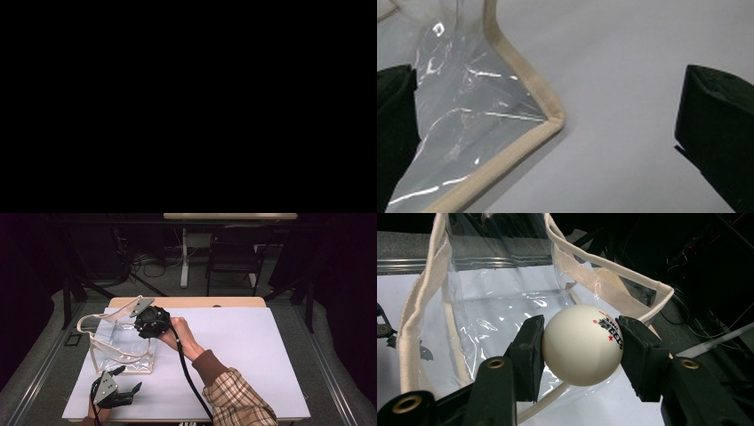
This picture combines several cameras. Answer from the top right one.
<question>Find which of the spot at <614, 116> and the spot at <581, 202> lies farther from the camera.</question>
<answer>The spot at <614, 116></answer>
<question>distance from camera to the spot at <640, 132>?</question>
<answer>19 cm</answer>
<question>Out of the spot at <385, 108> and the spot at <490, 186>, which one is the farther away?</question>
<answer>The spot at <490, 186></answer>
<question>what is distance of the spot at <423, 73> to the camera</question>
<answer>25 cm</answer>
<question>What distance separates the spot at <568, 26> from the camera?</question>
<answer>27 cm</answer>
